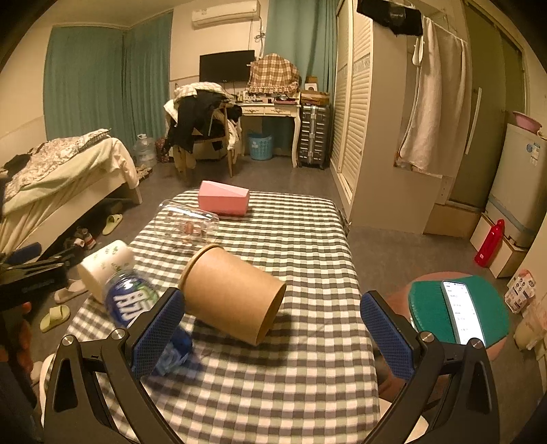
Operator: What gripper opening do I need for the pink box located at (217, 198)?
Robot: 5.9 centimetres or so.
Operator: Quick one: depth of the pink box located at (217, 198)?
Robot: I'd say 39.1 centimetres.
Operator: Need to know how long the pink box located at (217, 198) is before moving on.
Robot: Approximately 9.9 centimetres.
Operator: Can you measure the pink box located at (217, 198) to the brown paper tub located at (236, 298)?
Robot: ~25.9 centimetres
